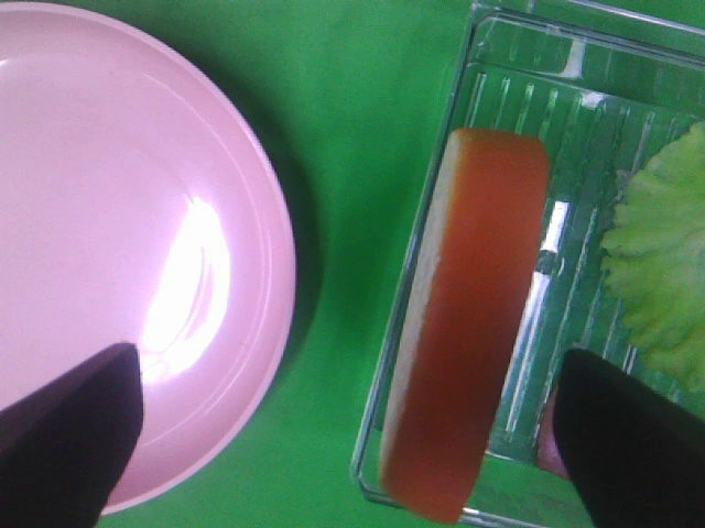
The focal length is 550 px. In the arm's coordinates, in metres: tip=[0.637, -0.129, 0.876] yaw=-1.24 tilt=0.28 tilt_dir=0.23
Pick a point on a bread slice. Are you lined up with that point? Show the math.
Bread slice: pixel (478, 250)
Going straight down, the gripper lands at: (337, 287)
Gap right in the image: about 0.027 m
Gap up in the image: about 0.031 m
Image right, in the arm's axes = (cos(yaw), sin(yaw)) = (cos(-1.24), sin(-1.24)) = (0.325, -0.946)
Image up, in the arm's axes = (-sin(yaw), cos(yaw)) = (0.946, 0.325)
Move = gap right * image right + gap up * image up = 0.027 * (0.325, -0.946) + 0.031 * (0.946, 0.325) = (0.038, -0.015) m
Target = tip + move = (0.637, -0.129) + (0.038, -0.015) = (0.675, -0.144) m
Length of the move = sqrt(0.038^2 + (-0.015)^2) = 0.041 m
Lined up (within 0.02 m)? 0.041 >= 0.02, so no
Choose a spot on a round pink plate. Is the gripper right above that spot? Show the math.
Round pink plate: pixel (145, 228)
Going straight down, the gripper lands at: (337, 287)
Gap right in the image: about -0.084 m
Gap up in the image: about 0.027 m
Image right, in the arm's axes = (cos(yaw), sin(yaw)) = (cos(-1.24), sin(-1.24)) = (0.325, -0.946)
Image up, in the arm's axes = (-sin(yaw), cos(yaw)) = (0.946, 0.325)
Move = gap right * image right + gap up * image up = -0.084 * (0.325, -0.946) + 0.027 * (0.946, 0.325) = (-0.002, 0.088) m
Target = tip + move = (0.637, -0.129) + (-0.002, 0.088) = (0.635, -0.041) m
Length of the move = sqrt((-0.002)^2 + 0.088^2) = 0.088 m
Lined up (within 0.02 m)? 0.088 >= 0.02, so no
